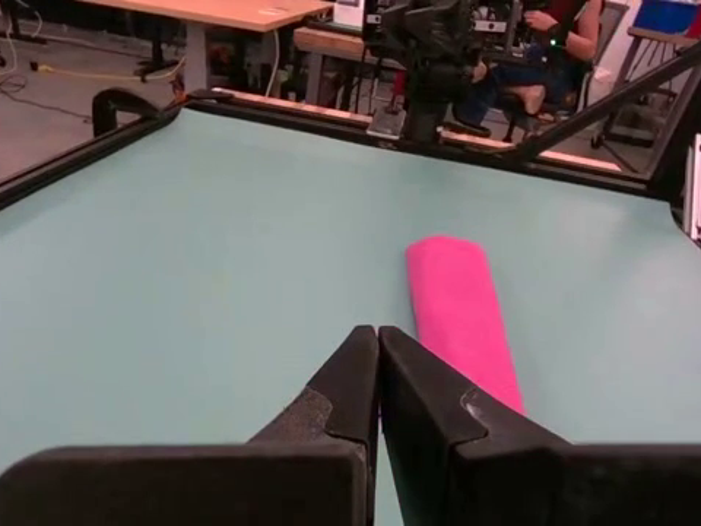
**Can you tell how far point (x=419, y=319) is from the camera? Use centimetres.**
roughly 37.2 cm

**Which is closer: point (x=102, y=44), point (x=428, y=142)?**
point (x=428, y=142)

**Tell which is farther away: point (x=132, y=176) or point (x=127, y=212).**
point (x=132, y=176)

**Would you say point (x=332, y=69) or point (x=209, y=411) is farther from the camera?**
point (x=332, y=69)

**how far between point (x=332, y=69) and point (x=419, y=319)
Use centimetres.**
roughly 232.8 cm

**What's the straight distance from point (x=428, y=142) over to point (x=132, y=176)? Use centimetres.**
roughly 44.0 cm

